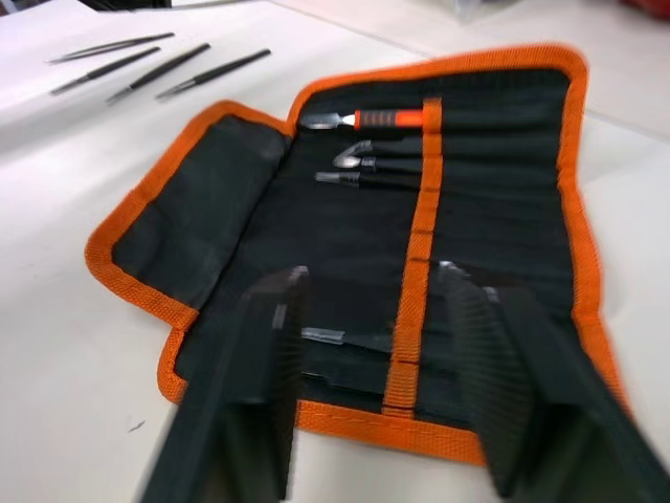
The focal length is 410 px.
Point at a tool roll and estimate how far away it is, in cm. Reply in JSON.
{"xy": [231, 210], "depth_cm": 20.6}
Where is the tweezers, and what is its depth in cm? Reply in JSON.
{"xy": [131, 42], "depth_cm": 42.0}
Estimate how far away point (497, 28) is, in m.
0.340
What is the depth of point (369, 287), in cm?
17.3
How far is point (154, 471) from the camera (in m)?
0.050
